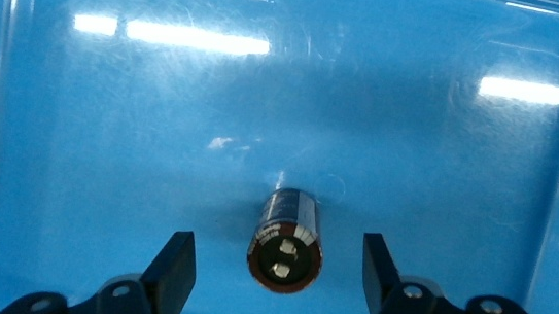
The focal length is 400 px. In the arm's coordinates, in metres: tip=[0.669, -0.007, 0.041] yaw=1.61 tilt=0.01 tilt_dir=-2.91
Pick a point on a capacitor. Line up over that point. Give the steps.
Capacitor: pixel (284, 253)
Going straight down, the gripper lands at: (277, 264)
Error right in the image ≈ 0.003 m
Error up in the image ≈ 0.007 m
Image right, in the arm's axes = (cos(yaw), sin(yaw)) = (cos(1.61), sin(1.61)) = (-0.039, 0.999)
Image up, in the arm's axes = (-sin(yaw), cos(yaw)) = (-0.999, -0.039)
Move = error right · image right + error up · image up = 0.003 · (-0.039, 0.999) + 0.007 · (-0.999, -0.039) = (-0.007, 0.003) m
Goal = tip + move = (0.669, -0.007) + (-0.007, 0.003) = (0.662, -0.004) m
Distance to move = √((-0.007)² + 0.003²) = 0.008 m
Lined up before the move (within 0.02 m)? 0.008 < 0.02, so yes
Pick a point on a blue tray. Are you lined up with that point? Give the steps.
Blue tray: pixel (202, 36)
Going straight down, the gripper lands at: (277, 264)
Error right in the image ≈ -0.037 m
Error up in the image ≈ 0.099 m
Image right, in the arm's axes = (cos(yaw), sin(yaw)) = (cos(1.61), sin(1.61)) = (-0.039, 0.999)
Image up, in the arm's axes = (-sin(yaw), cos(yaw)) = (-0.999, -0.039)
Move = error right · image right + error up · image up = -0.037 · (-0.039, 0.999) + 0.099 · (-0.999, -0.039) = (-0.097, -0.041) m
Goal = tip + move = (0.669, -0.007) + (-0.097, -0.041) = (0.572, -0.048) m
Distance to move = √((-0.097)² + (-0.041)²) = 0.105 m
Lined up (within 0.02 m)? 0.105 ≥ 0.02, so no
